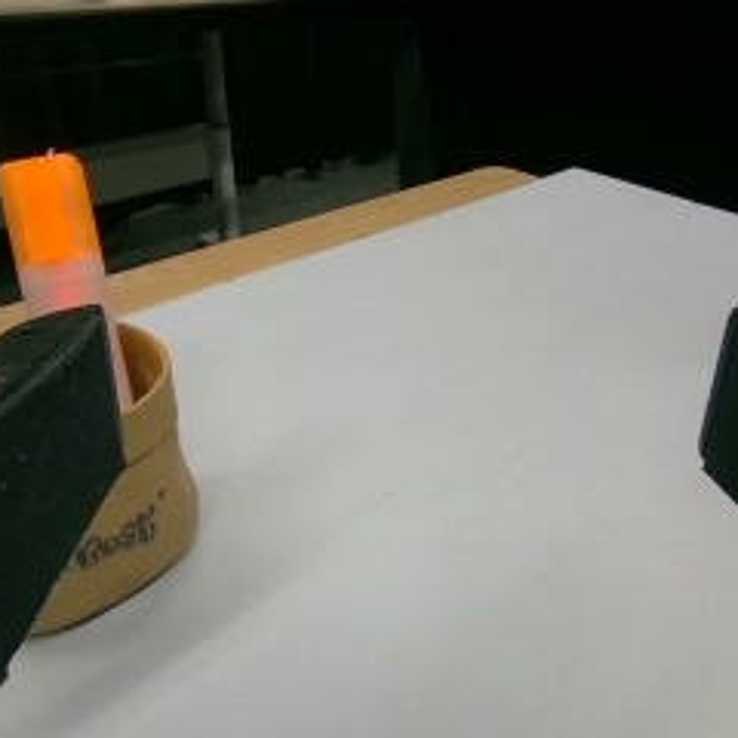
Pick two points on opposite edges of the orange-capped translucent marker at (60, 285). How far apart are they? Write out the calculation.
Actual size ≈ 2.5 cm
Edge pixels: (24, 293), (102, 277)
Size in the image = √((102 − 24)² + (293 − 277)²) = 80 px
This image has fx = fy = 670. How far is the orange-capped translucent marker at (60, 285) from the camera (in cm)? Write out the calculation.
Depth = focal length × actual size / size in the image = 670 × 2.5 / 80 = 20.9 cm
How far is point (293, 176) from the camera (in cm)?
259.4
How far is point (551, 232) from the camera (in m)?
0.53
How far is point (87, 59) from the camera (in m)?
1.87
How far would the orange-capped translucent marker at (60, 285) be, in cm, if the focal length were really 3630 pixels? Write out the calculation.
Depth = focal length × actual size / size in the image = 3630 × 2.5 / 80 = 113.4 cm
